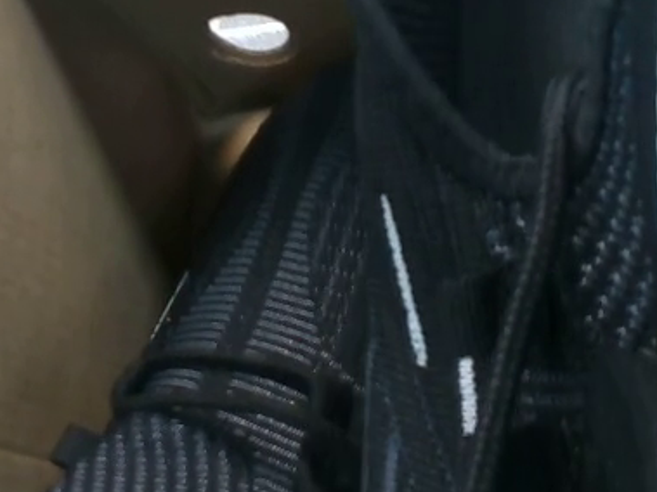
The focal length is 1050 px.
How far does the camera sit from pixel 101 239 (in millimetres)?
286

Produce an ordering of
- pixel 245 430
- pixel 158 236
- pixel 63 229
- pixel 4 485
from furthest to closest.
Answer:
pixel 158 236 → pixel 63 229 → pixel 4 485 → pixel 245 430

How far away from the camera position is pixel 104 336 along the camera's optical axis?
284mm

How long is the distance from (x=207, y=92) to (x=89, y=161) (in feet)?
0.179

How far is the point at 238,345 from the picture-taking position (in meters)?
0.234

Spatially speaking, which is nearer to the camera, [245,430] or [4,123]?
[245,430]

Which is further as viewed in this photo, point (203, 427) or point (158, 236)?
point (158, 236)

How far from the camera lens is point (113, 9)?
0.935ft

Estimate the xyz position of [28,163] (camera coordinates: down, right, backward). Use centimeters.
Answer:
(-2.1, -7.5, -26.1)

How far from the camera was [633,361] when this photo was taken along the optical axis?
10.9 centimetres

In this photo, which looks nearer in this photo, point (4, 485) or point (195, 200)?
point (4, 485)

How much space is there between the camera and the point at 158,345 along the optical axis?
248mm

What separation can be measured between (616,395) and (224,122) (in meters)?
0.242

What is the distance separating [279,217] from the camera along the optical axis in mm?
255

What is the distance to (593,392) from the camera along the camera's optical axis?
0.357ft

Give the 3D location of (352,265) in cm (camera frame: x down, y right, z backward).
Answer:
(0.5, 0.6, -24.2)

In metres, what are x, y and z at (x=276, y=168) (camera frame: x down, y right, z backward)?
(-0.020, -0.013, -0.268)

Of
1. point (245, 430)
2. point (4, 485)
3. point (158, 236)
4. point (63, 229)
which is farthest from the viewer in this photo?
point (158, 236)

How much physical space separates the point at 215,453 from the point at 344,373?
0.106 feet

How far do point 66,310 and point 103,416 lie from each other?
0.031 metres

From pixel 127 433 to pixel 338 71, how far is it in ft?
0.369

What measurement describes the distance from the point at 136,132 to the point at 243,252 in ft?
0.223

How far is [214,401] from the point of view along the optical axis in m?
0.224
